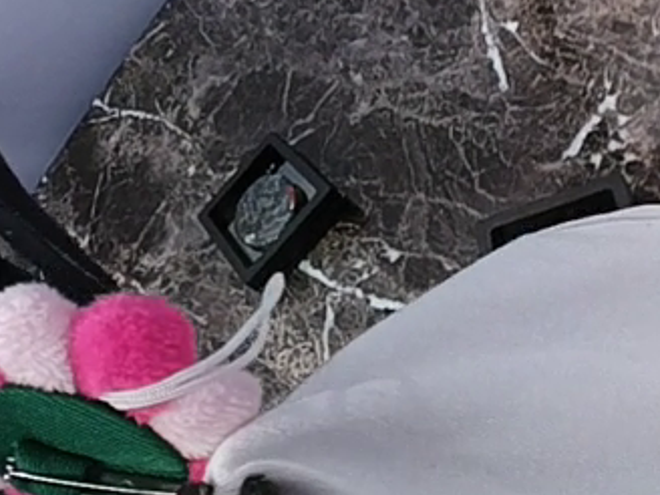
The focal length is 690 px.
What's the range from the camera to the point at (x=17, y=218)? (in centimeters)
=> About 14 centimeters.
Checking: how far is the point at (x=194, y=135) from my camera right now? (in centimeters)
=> About 47 centimeters.
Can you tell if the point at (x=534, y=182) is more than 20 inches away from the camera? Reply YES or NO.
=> NO.
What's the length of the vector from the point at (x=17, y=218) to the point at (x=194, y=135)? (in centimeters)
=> About 34 centimeters.
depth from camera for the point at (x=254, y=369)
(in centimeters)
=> About 36 centimeters.
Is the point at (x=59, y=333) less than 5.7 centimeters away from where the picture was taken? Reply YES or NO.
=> NO.
